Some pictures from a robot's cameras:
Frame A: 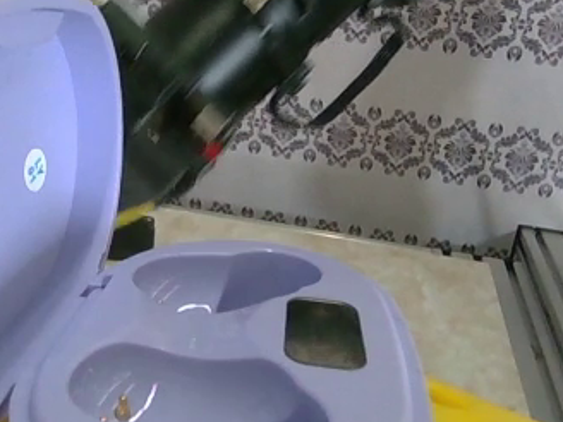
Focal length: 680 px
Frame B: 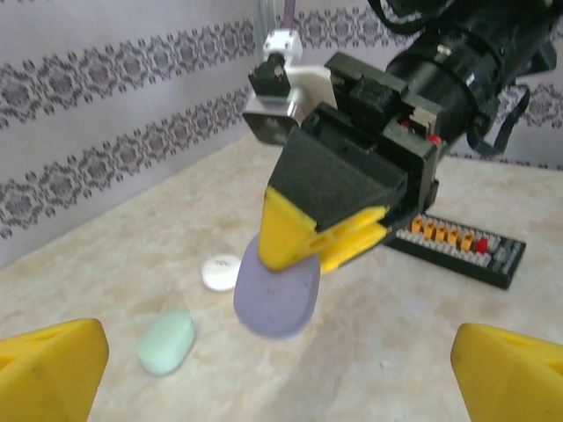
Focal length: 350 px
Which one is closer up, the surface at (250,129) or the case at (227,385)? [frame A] case at (227,385)
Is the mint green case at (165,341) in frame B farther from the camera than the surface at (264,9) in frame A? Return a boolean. True
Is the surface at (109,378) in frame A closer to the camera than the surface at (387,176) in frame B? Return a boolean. True
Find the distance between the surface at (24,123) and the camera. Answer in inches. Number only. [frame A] 3.2
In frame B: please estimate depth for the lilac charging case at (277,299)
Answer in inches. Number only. 6.7
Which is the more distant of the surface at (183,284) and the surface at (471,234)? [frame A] surface at (471,234)
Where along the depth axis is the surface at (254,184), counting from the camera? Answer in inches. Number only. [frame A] 29.3
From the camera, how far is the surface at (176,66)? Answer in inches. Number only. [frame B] 24.8
